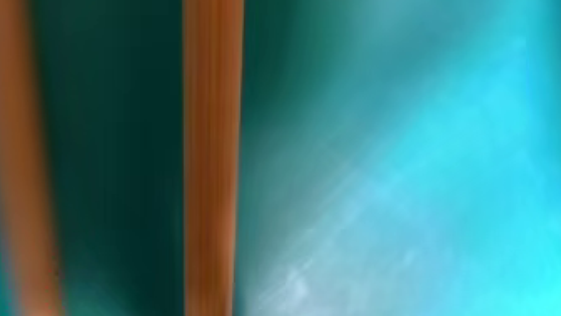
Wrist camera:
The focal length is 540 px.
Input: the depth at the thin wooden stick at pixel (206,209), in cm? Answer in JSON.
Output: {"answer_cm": 8.7}
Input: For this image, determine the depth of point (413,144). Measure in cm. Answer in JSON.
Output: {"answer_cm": 8.7}
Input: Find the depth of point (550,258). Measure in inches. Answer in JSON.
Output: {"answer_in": 3.9}
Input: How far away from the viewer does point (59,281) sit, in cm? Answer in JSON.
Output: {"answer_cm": 8.9}
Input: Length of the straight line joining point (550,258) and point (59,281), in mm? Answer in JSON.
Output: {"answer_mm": 85}
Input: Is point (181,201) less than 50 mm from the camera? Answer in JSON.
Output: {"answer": false}
